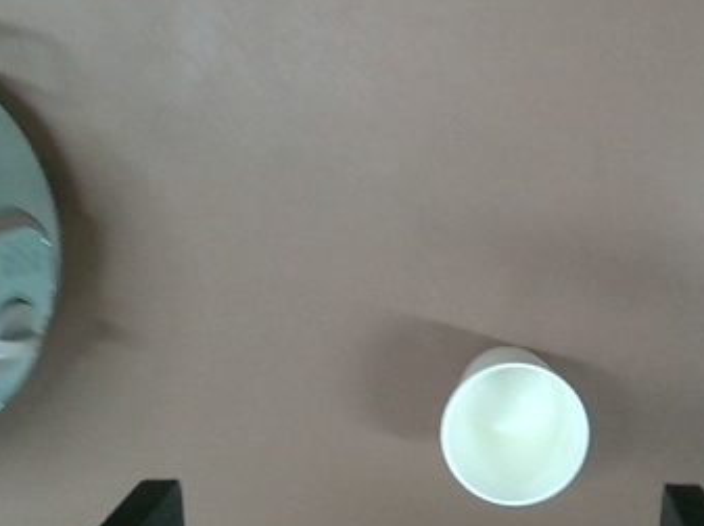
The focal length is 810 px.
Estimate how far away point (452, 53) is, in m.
0.490
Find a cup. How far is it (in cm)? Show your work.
Pixel: (514, 433)
Edge pixels: (460, 384), (568, 483)
Size in the image = sqrt((568 - 460)^2 + (483 - 384)^2) = 147 px
Physical size ≈ 7.7 cm
Distance = focal length * physical size / size in the image = 810 * 7.7 / 147 = 42.4 cm
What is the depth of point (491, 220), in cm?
49.9
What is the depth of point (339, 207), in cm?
49.6
